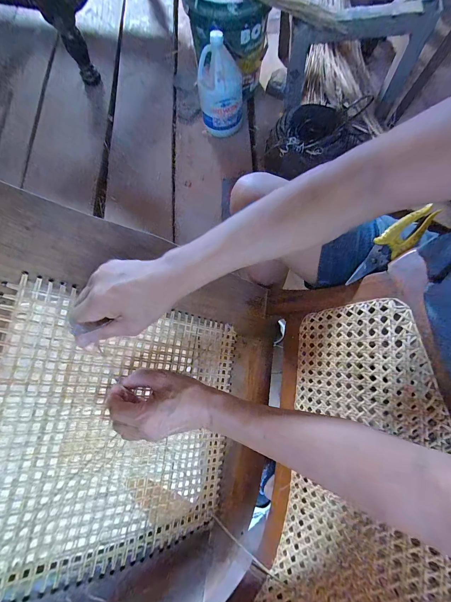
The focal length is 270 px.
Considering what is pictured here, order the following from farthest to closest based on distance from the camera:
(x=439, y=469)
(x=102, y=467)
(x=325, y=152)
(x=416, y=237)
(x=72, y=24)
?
1. (x=72, y=24)
2. (x=325, y=152)
3. (x=416, y=237)
4. (x=102, y=467)
5. (x=439, y=469)

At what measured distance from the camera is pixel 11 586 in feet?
0.880

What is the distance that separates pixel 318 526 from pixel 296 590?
0.251 feet

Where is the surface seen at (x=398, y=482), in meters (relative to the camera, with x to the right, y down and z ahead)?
(0.153, 0.160, 0.237)

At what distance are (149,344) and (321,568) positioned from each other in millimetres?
372

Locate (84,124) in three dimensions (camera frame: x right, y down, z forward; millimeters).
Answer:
(-643, -807, 1233)

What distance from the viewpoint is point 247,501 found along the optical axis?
0.487 metres

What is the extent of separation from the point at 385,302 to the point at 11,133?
161.9 cm

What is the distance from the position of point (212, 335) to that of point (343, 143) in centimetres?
78.5

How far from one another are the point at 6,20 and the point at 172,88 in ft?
2.083

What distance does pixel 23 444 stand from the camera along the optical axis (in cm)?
28.6

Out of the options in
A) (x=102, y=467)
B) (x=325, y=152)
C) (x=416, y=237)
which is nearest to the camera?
(x=102, y=467)

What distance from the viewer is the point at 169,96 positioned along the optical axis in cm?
121.9

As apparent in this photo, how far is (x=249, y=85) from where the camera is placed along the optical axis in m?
1.054

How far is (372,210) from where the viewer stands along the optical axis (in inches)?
10.90

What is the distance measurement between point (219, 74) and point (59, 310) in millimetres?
965

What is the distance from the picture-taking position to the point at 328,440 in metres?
0.276

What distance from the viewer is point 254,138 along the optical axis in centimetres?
110.2

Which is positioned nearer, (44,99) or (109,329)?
(109,329)

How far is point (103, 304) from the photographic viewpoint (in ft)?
0.886

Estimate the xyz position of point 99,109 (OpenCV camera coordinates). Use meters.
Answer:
(-0.556, -0.846, 1.191)

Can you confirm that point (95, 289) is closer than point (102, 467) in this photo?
Yes

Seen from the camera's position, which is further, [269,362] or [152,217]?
[152,217]
